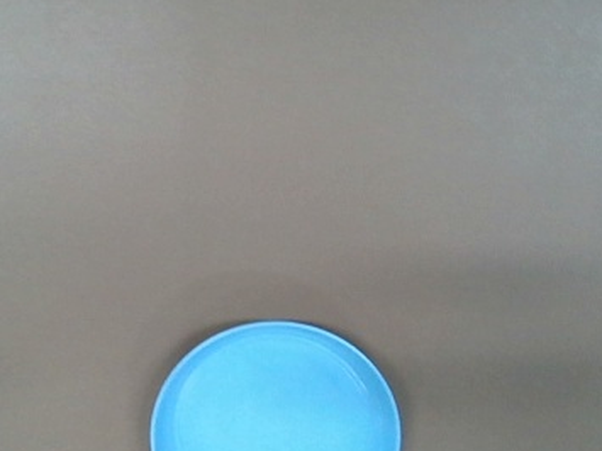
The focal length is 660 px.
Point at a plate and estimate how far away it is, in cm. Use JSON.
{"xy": [277, 419], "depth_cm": 53.3}
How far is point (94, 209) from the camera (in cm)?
51.2
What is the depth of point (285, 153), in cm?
49.5
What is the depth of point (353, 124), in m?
0.487
